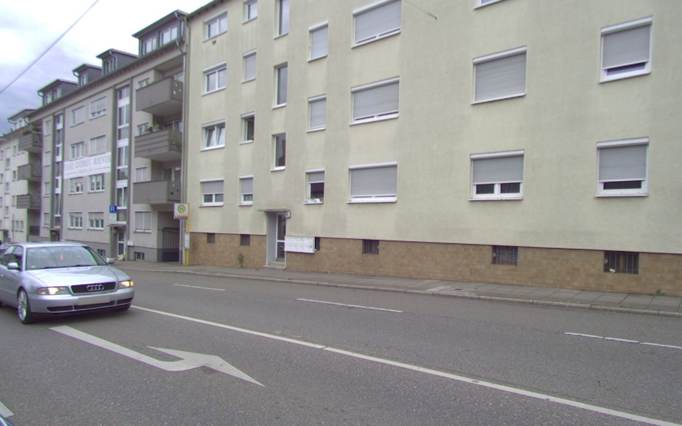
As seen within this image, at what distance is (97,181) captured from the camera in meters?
32.9

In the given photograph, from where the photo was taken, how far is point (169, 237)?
26679 mm

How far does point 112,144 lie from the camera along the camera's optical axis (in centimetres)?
3053

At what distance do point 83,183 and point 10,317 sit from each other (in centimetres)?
3009

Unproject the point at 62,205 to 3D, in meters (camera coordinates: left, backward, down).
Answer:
(23.44, -36.78, -0.55)

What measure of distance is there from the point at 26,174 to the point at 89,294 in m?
41.2

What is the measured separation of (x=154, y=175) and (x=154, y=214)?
8.18 ft

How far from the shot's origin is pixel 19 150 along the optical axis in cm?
4644

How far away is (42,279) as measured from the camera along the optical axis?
25.4 feet

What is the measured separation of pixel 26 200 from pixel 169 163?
23319mm

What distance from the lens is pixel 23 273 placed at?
26.4 ft

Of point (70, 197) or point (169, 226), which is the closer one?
point (169, 226)

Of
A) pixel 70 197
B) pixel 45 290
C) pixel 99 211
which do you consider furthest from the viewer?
pixel 70 197

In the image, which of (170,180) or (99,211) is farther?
(99,211)

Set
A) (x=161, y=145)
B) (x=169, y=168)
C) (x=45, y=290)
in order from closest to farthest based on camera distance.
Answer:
1. (x=45, y=290)
2. (x=161, y=145)
3. (x=169, y=168)

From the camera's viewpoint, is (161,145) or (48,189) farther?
(48,189)

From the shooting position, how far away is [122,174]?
30566mm

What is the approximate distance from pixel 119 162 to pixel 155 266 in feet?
34.5

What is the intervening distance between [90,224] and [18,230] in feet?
59.5

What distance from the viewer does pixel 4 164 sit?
49688 millimetres

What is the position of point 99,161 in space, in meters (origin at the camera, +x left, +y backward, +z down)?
(17.70, -32.06, -3.65)

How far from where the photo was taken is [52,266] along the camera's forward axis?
8.51 meters

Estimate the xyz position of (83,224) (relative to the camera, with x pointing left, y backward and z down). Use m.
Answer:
(19.95, -33.68, 0.91)
